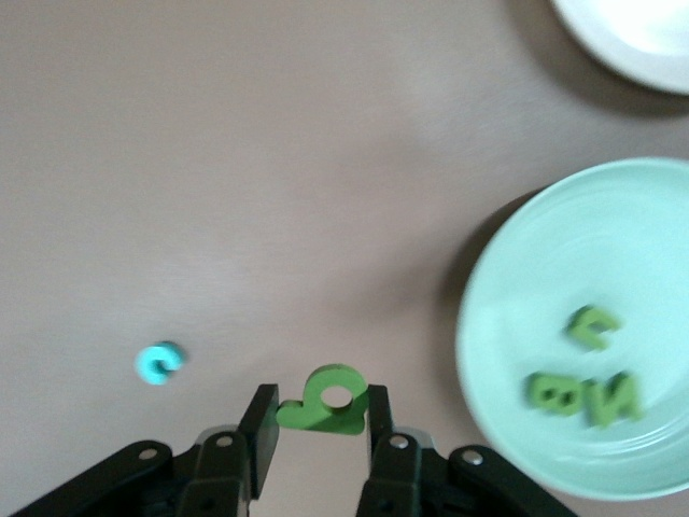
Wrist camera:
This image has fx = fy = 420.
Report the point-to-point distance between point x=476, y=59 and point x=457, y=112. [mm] 32
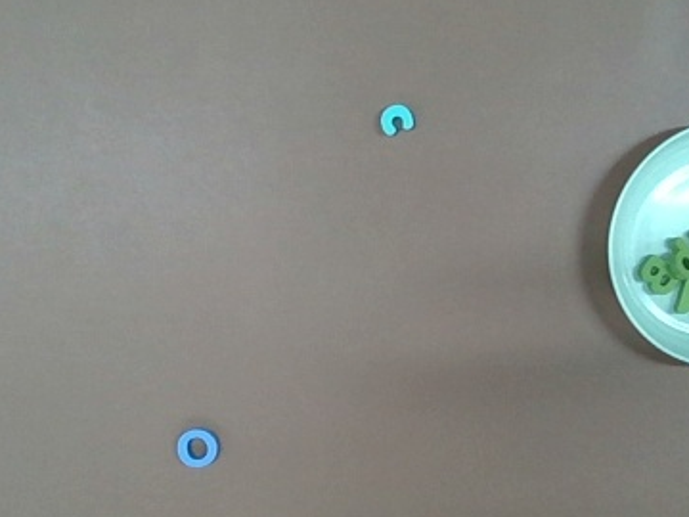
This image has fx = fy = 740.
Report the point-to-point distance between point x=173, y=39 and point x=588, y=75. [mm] 330
